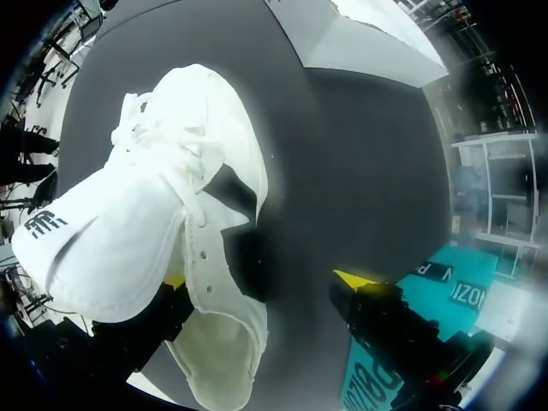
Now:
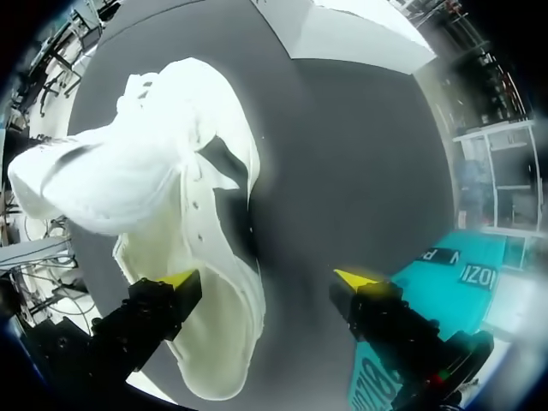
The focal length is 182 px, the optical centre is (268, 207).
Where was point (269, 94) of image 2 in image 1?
[280, 106]
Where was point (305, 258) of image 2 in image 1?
[308, 273]
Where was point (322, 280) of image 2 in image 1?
[322, 292]
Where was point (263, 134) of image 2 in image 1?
[273, 151]
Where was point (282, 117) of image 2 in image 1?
[293, 133]
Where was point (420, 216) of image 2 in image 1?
[418, 231]
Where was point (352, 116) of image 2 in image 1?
[361, 132]
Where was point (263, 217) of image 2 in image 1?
[270, 235]
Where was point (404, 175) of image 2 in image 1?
[406, 193]
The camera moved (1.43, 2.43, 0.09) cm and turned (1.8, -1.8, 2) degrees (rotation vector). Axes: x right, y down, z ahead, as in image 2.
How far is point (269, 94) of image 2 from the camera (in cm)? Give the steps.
Same point in image 1: (280, 106)
Lens distortion: too large to triangulate
Depth by eye ≈ 18.1 cm
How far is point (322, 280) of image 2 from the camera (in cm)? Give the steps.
Same point in image 1: (322, 292)
Lens distortion: too large to triangulate
Depth by eye ≈ 19.4 cm
